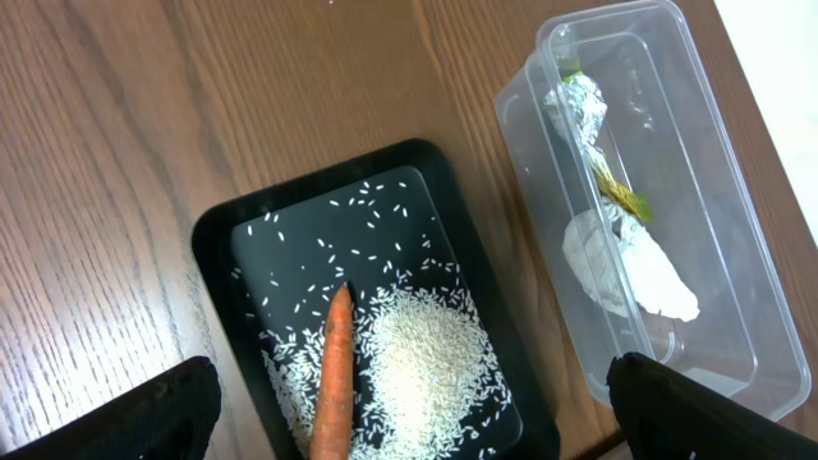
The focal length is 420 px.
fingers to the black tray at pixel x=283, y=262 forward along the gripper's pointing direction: 0.195 m.
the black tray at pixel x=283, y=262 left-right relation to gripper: Left.
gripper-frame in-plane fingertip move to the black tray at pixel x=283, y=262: 0.095 m left, then 0.085 m down.
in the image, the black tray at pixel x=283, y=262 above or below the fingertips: Above.
